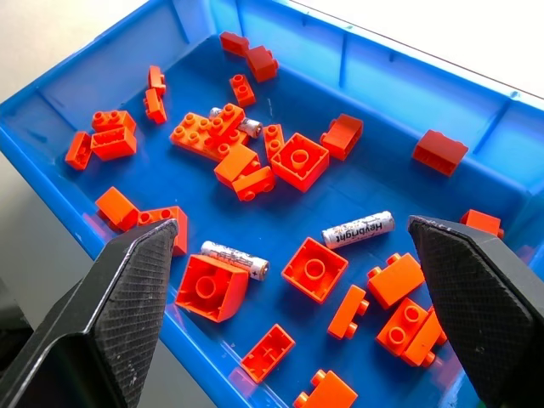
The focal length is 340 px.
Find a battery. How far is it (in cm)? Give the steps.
Location: (376, 224)
Endpoints: (323, 240), (392, 219)
Span in pixels = sqrt((392 - 323)**2 + (240 - 219)**2) = 72 px
True span ~ 4.5 cm
Depth = focal length * true span / span in pixels = 340 * 4.5 / 72 = 21.2 cm
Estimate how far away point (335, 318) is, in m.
0.19
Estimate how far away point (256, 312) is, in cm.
20.7
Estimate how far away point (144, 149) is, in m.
0.29
